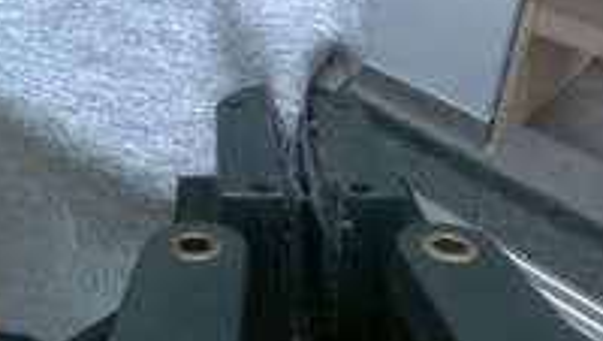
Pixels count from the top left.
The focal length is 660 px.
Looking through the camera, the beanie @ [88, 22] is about 12.6 cm away.
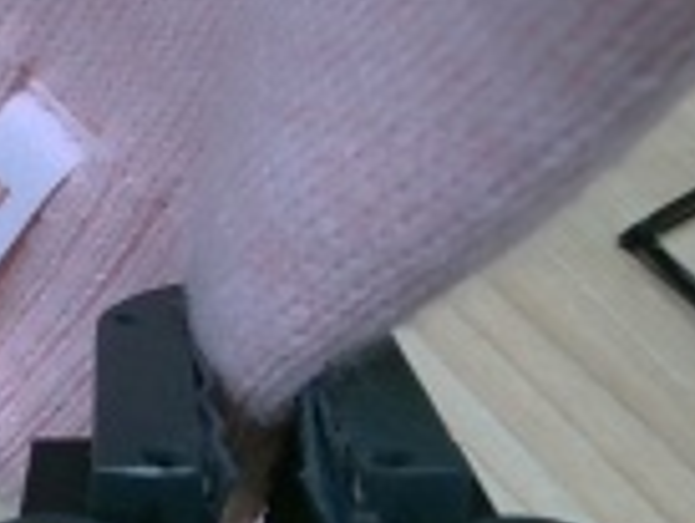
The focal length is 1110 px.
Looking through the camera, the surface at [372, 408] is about 8.6 cm away.
